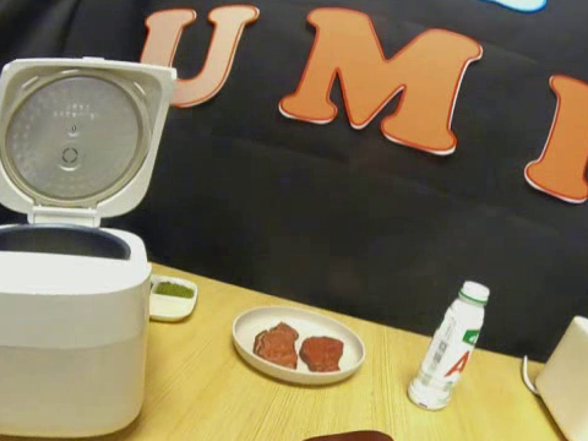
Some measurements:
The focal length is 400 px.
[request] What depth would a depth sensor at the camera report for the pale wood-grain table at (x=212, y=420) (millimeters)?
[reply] 361 mm
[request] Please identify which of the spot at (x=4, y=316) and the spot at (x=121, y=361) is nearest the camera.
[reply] The spot at (x=4, y=316)
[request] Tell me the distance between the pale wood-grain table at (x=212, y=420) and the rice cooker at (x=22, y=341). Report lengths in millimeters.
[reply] 231 mm
